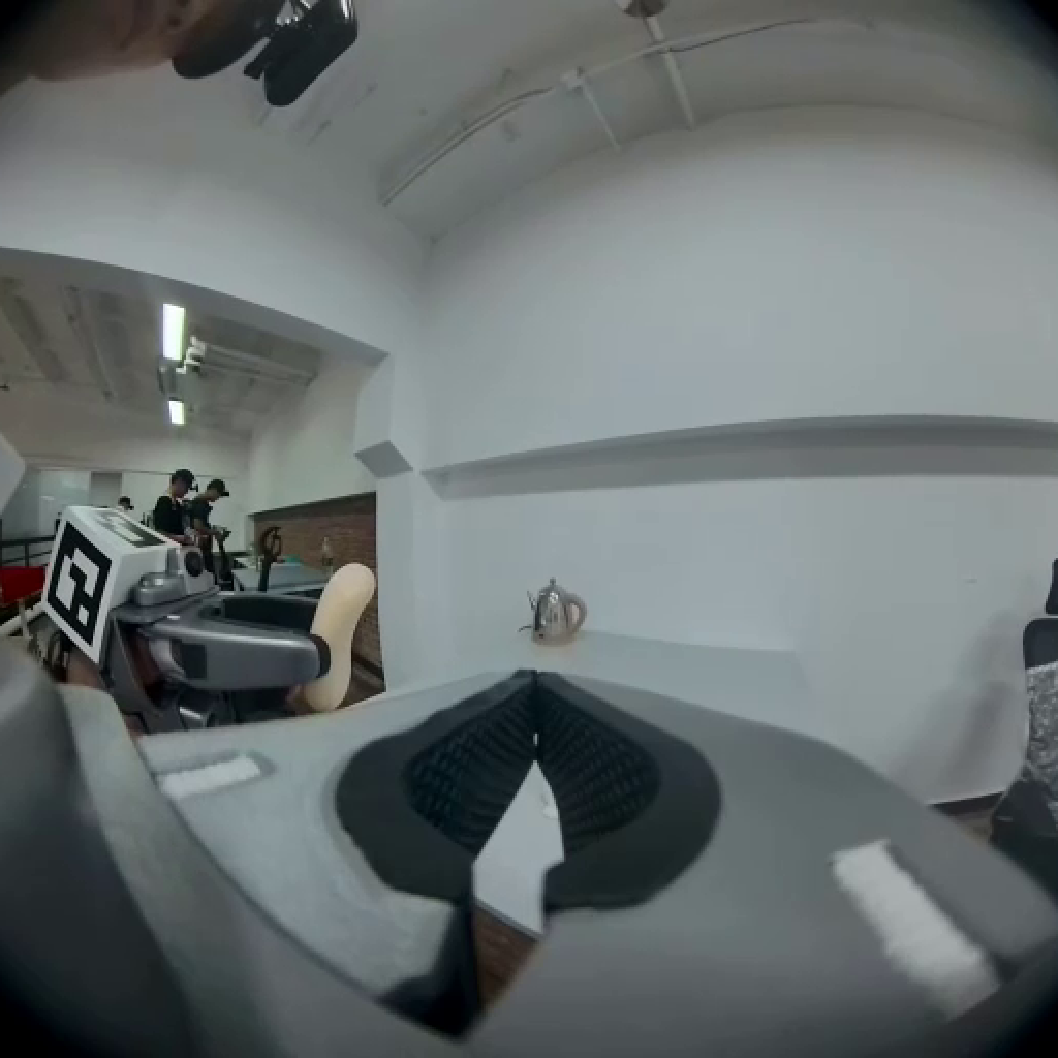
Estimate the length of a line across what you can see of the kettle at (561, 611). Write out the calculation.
Real size ≈ 18.3 cm
Endpoints: (534, 611), (585, 611)
Apparent size = 585 − 534 = 51 px
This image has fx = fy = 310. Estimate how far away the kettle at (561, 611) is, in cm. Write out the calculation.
Distance from the camera = focal length × real size / apparent size = 310 × 18.3 / 51 = 111.2 cm
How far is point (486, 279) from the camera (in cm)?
132.3
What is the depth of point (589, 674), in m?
0.821
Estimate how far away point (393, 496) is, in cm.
162.4
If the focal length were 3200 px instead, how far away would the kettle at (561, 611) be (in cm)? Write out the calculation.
Distance from the camera = focal length × real size / apparent size = 3200 × 18.3 / 51 = 1148.2 cm
